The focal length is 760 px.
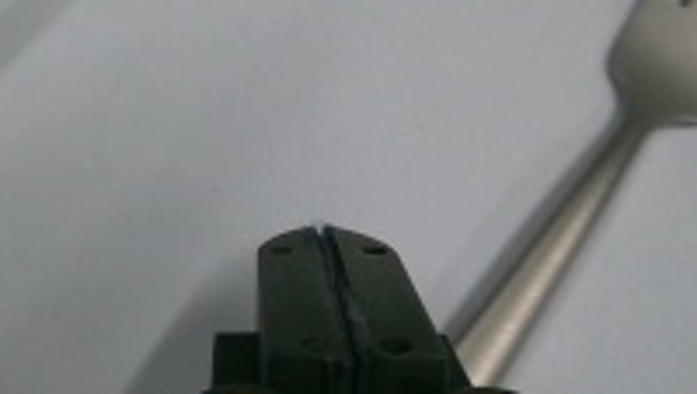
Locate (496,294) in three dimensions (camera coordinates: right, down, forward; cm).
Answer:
(2.3, 1.5, 12.0)

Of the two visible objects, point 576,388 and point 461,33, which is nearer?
point 576,388

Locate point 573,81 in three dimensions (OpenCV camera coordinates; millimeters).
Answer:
(40, -21, 145)

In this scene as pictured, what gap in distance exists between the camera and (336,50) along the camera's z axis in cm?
14.1

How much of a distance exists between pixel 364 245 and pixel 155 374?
0.04 metres

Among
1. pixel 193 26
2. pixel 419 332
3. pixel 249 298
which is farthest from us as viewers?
pixel 193 26

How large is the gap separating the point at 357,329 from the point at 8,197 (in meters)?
0.07

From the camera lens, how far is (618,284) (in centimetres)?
12.5

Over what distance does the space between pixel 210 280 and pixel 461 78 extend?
6.0cm

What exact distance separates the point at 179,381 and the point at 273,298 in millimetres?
32

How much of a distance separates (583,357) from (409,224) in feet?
0.11

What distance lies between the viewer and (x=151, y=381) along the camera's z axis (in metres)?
0.10

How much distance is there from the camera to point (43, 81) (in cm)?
12.7

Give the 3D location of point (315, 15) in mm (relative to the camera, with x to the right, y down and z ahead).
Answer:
(-7, -34, 144)

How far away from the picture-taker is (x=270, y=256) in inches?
3.55

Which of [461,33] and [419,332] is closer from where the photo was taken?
[419,332]

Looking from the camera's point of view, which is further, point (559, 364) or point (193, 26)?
point (193, 26)

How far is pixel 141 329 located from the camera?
0.354ft

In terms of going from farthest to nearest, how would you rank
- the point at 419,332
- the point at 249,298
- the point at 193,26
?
the point at 193,26
the point at 249,298
the point at 419,332

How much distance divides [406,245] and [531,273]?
2.0cm

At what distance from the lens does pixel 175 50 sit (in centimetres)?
13.5

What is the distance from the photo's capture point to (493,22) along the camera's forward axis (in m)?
0.15

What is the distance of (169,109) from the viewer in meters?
0.13
